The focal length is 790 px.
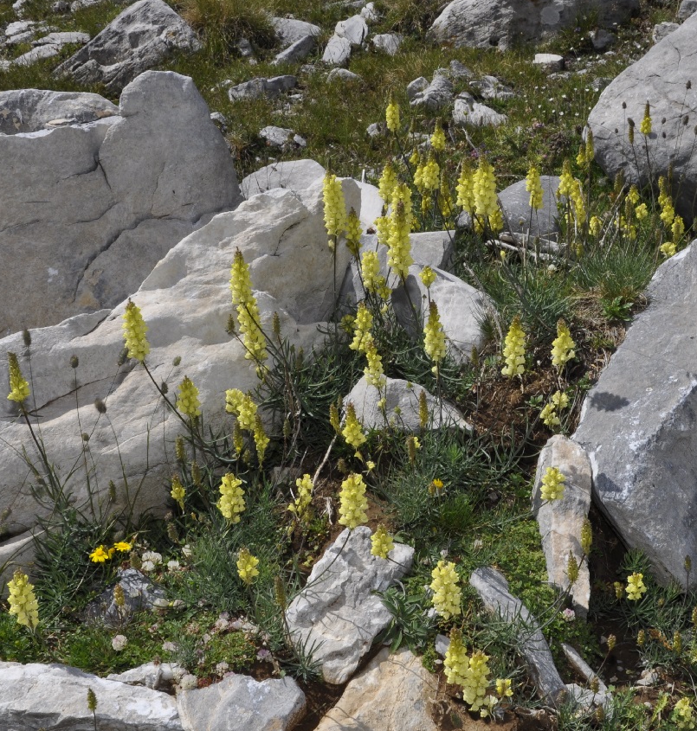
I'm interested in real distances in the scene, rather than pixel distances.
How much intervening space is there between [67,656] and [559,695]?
2.53m

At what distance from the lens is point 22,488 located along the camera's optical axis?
194 inches

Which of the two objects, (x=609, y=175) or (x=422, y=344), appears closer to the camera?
(x=422, y=344)

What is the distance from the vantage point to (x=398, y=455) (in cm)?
505

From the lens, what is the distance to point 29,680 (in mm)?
3838

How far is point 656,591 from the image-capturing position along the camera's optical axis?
4296 mm

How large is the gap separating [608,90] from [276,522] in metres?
5.74

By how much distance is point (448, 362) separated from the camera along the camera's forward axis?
5635 millimetres

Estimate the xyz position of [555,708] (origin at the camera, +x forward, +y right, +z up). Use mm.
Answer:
(3751, 977, -1619)

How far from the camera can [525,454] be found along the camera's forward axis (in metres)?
5.20

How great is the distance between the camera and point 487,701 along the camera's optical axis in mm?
3614

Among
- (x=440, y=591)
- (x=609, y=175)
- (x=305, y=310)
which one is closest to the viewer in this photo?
(x=440, y=591)

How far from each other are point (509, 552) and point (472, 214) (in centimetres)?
244

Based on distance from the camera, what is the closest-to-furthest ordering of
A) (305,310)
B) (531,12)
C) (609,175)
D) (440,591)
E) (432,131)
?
1. (440,591)
2. (305,310)
3. (609,175)
4. (432,131)
5. (531,12)

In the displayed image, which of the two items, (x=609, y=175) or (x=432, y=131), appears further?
(x=432, y=131)

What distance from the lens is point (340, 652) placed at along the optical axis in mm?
4006

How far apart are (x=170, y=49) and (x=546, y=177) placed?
7.90 metres

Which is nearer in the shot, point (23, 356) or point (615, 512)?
point (615, 512)

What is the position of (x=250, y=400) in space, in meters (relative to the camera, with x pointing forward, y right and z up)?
(4.71, -0.58, -0.21)

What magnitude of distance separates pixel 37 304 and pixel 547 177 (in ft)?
15.6

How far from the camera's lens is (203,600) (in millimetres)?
4422

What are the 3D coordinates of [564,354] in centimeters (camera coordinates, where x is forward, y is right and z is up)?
(472, 129, 7)

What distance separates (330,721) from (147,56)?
11473mm
